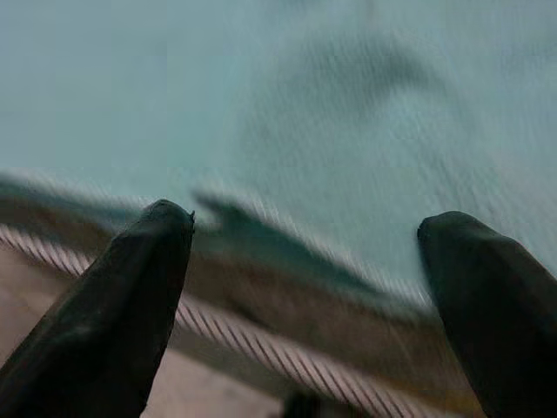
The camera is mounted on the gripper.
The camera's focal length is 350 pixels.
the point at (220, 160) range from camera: 11 cm.
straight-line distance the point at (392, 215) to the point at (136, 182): 8 cm.
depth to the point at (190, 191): 10 cm.
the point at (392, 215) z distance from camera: 10 cm.
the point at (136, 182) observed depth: 11 cm.
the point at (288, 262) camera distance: 11 cm.
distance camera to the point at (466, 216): 9 cm.
